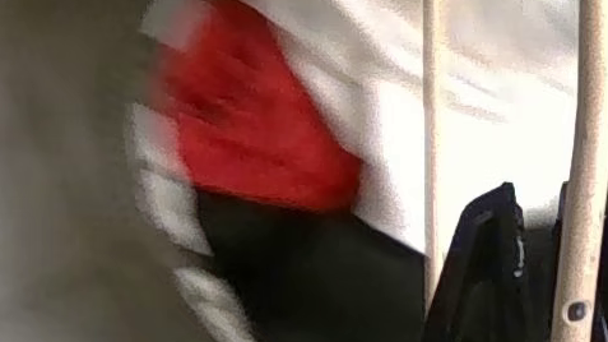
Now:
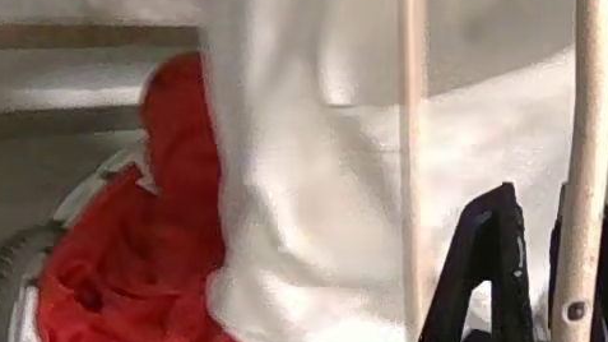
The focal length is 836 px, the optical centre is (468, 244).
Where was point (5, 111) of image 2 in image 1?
out of view
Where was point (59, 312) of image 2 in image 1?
[177, 128]
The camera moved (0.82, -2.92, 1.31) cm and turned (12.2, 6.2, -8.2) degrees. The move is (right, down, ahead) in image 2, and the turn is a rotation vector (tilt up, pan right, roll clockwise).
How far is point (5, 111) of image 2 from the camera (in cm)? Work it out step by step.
Match in image 1: out of view, so can't triangulate
Estimated depth ≈ 69.5 cm
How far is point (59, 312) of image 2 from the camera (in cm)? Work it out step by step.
Match in image 1: (177, 128)
Lens distortion: small
With the camera's turn undone = (177, 128) rotated by (-12.2, -6.2, 8.2) degrees = (83, 257)
Shift in y = 257 - 312 = -55 px
Pixels from centre = 257 - 244 = 13 px
Depth = (focal length × move down - pixels from centre × move ahead) / shift = (836 × (-2.92) - 13 × 1.31) / (-55) = (-2441.12 - 17.03) / (-55) = -2458.15 / (-55) = 44.7 cm
